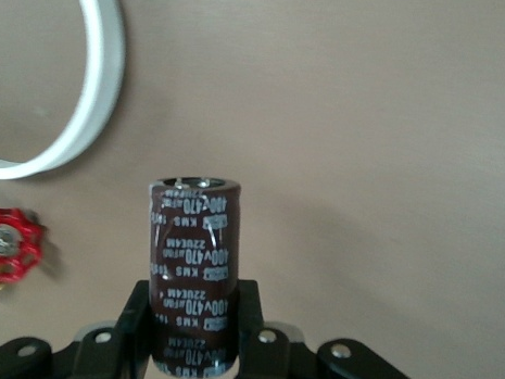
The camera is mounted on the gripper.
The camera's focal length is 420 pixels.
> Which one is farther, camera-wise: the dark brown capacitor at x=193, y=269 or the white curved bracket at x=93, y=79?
white curved bracket
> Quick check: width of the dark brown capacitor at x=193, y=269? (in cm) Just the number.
2.8
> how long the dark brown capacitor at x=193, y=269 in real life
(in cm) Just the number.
6.2
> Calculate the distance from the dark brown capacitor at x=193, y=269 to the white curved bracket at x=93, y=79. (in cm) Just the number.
14.7
